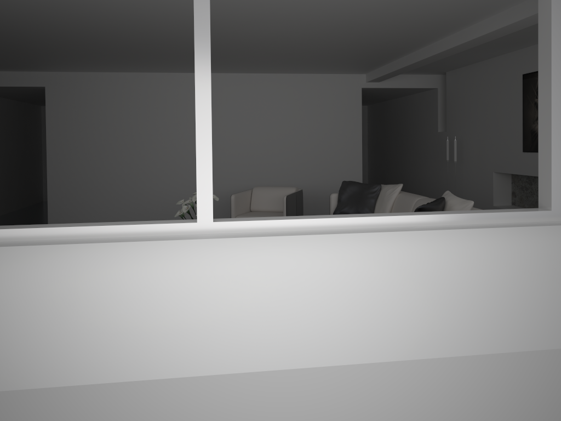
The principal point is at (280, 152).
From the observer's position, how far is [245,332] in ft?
9.14

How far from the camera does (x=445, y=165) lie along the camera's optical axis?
27.4ft

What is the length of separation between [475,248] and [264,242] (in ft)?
4.29

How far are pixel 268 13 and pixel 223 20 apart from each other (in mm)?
469

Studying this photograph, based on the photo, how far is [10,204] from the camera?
9.63 metres

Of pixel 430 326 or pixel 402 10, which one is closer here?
pixel 430 326

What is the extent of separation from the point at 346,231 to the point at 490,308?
123 cm

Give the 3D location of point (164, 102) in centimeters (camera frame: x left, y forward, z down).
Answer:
(191, 793, -82)

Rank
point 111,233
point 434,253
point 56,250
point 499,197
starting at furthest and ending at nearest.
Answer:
point 499,197 → point 434,253 → point 56,250 → point 111,233

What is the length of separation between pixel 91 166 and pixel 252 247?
580 cm

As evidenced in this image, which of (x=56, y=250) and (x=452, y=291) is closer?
(x=56, y=250)

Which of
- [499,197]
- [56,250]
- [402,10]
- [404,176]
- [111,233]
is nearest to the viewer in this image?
[111,233]

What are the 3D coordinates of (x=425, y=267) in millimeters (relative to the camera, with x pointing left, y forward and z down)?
(-883, 2930, 699)

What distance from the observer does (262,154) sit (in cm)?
817

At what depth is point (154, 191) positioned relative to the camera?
794cm

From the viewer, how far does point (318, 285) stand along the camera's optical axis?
2.84 metres

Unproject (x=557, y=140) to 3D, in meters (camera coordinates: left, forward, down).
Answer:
(-1.55, 2.69, -0.07)

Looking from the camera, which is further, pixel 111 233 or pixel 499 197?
pixel 499 197

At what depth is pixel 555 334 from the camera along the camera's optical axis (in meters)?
3.06

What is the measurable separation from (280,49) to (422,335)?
4031mm

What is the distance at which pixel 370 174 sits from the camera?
40.6ft

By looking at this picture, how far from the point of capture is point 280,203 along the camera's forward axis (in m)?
6.66

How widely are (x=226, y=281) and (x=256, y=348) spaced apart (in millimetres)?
434
